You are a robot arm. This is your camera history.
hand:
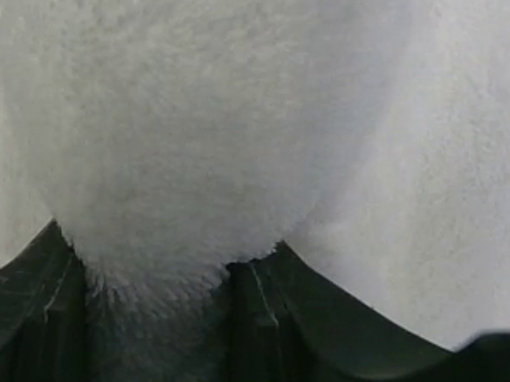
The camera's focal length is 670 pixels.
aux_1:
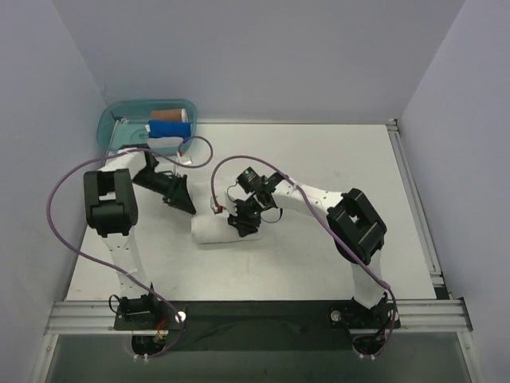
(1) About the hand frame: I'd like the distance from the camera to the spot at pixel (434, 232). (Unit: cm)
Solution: I'd estimate 18.4 centimeters.
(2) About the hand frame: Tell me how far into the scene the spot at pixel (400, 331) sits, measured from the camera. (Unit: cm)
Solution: It's about 8.4 centimeters away.
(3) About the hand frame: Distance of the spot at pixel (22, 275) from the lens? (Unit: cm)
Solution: It's about 9.8 centimeters away.
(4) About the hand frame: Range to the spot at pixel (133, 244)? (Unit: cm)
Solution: Estimated at 9.9 centimeters.
